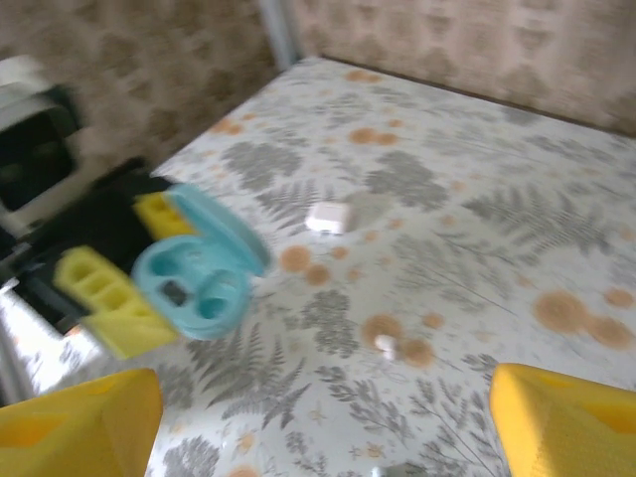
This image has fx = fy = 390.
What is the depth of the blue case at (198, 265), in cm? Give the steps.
Physical size ≈ 5.6 cm
Edge pixels: (171, 322), (227, 208)
Size in pixels = sqrt((227 - 171)^2 + (322 - 208)^2) = 127 px
Depth = focal length * physical size / size in pixels = 390 * 5.6 / 127 = 17.2 cm
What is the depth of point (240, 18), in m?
0.756
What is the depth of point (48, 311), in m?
0.196
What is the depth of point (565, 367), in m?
0.342
